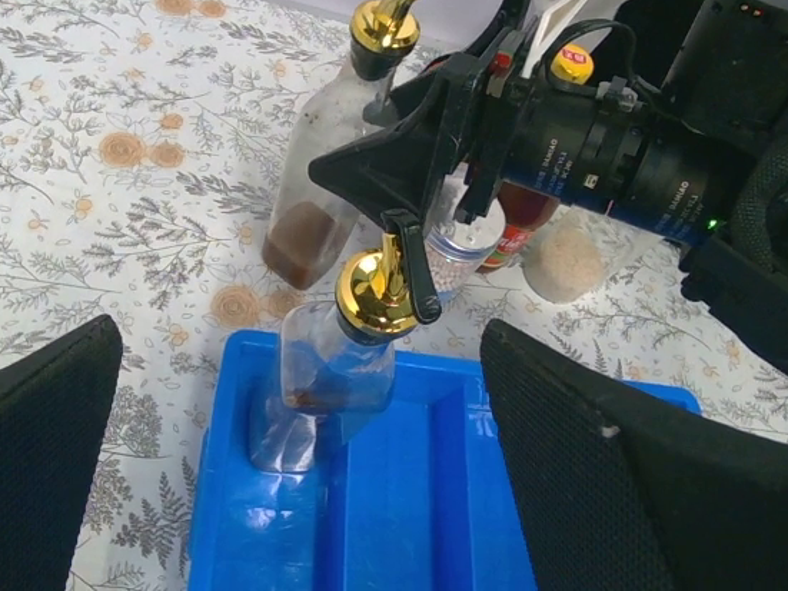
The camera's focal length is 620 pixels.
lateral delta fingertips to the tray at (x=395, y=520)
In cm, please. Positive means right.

6.2

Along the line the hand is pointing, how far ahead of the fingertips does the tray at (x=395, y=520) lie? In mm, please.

56

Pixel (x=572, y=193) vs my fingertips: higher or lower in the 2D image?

higher

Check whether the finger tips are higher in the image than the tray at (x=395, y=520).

yes

